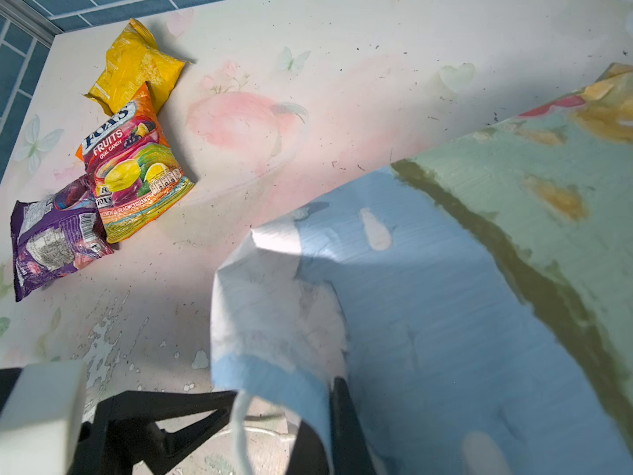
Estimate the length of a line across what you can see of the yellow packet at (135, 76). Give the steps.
Physical size ≈ 11.6 cm
Edges: (108, 115), (157, 46)
Apparent size = √((157 - 108)² + (115 - 46)²) = 85 px
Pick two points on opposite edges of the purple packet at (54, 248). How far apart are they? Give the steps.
Physical size ≈ 10.3 cm
Edges: (36, 201), (65, 275)
Apparent size = √((65 - 36)² + (275 - 201)²) = 79 px
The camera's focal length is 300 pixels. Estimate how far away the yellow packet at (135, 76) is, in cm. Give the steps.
Depth = focal length · physical size / apparent size = 300 · 11.6 / 85 = 40.9 cm
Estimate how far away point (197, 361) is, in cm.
31.5
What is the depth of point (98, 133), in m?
0.36
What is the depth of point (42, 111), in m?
0.51
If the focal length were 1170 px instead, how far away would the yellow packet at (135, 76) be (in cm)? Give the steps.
Depth = focal length · physical size / apparent size = 1170 · 11.6 / 85 = 159.7 cm
